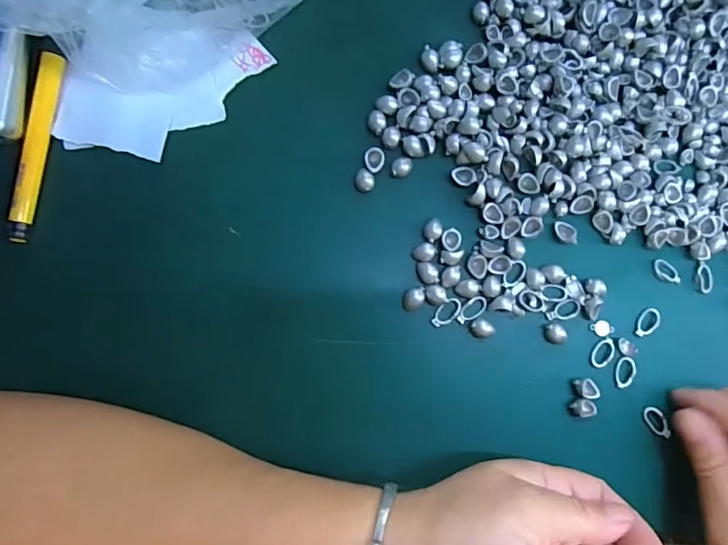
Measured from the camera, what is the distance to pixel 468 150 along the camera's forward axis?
0.812ft

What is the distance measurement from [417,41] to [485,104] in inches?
2.06

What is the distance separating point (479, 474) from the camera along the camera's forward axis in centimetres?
20.1

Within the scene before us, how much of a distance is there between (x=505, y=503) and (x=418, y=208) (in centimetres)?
14.4

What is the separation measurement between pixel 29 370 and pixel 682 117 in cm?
34.9

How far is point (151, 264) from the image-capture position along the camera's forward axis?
0.24m

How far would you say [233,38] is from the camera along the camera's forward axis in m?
0.26

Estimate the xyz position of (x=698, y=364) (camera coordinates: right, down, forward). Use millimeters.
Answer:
(186, 51, 249)

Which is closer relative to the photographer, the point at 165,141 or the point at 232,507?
the point at 232,507

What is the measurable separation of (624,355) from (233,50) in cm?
26.0

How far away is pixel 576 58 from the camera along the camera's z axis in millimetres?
254

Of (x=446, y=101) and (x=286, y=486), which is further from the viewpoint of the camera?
(x=446, y=101)

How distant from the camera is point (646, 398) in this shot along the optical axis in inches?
9.67

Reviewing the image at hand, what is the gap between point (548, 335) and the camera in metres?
0.24

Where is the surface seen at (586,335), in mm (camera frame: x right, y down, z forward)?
(120, 34, 249)

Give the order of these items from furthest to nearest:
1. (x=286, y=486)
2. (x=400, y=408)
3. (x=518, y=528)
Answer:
(x=400, y=408)
(x=286, y=486)
(x=518, y=528)

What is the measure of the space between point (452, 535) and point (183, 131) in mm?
222

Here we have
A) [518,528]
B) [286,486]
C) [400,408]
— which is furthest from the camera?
[400,408]

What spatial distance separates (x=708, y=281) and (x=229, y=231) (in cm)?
26.0

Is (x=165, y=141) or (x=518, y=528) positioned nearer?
(x=518, y=528)

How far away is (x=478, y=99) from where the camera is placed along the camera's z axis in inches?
9.95

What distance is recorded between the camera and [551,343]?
0.817 feet

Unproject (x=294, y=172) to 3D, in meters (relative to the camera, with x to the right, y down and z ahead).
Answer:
(-0.035, -0.052, 0.255)
